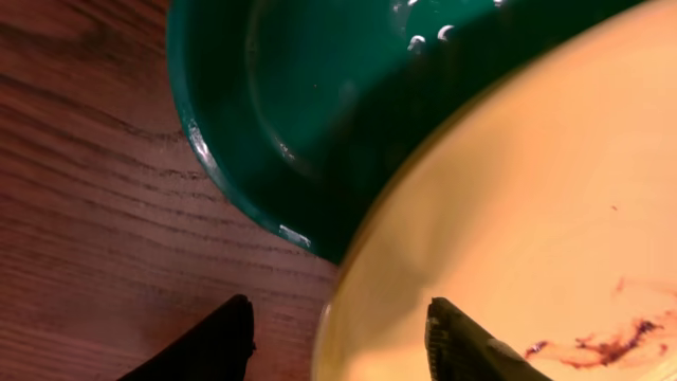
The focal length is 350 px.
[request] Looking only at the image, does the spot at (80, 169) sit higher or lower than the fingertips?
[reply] higher
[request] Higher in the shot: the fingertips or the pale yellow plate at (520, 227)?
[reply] the pale yellow plate at (520, 227)
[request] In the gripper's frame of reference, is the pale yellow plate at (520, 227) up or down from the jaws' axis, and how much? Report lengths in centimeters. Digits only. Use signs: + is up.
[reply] 2.0
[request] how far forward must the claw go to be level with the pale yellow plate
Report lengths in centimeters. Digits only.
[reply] 1.3
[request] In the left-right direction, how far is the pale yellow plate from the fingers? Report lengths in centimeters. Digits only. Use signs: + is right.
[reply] 5.3
